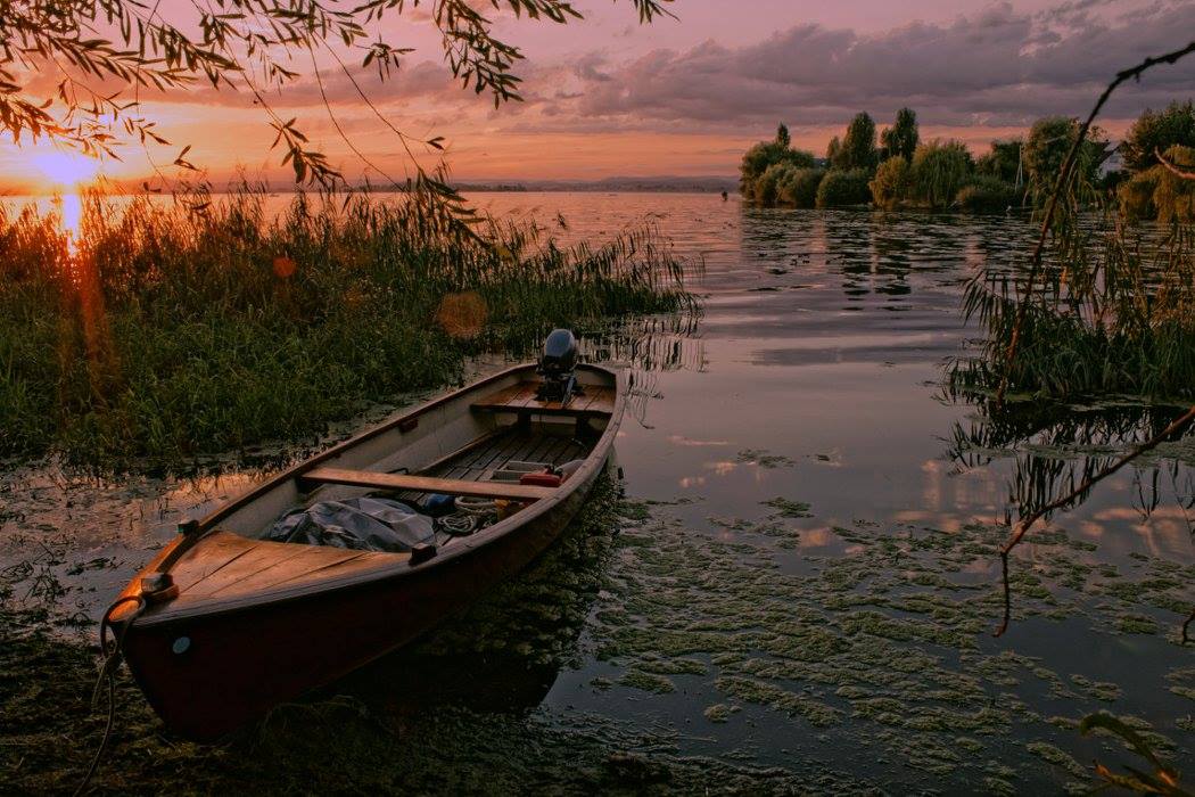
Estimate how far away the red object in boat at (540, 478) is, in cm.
673.4
